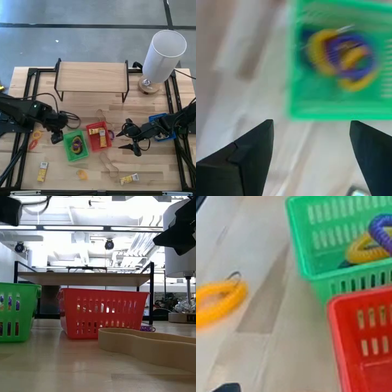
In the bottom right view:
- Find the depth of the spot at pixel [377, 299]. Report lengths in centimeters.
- Its depth is about 26.0 centimeters.
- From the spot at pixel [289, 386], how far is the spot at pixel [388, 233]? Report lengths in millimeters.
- It's about 149 millimeters.
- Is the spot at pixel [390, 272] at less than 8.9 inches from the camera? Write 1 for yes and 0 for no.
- 0
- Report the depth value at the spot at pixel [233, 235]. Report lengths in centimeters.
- The camera is 44.1 centimeters from the spot at pixel [233, 235].
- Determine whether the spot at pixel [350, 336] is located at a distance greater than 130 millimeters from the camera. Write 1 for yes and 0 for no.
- 1
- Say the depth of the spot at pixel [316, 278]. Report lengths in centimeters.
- About 27.8 centimeters.
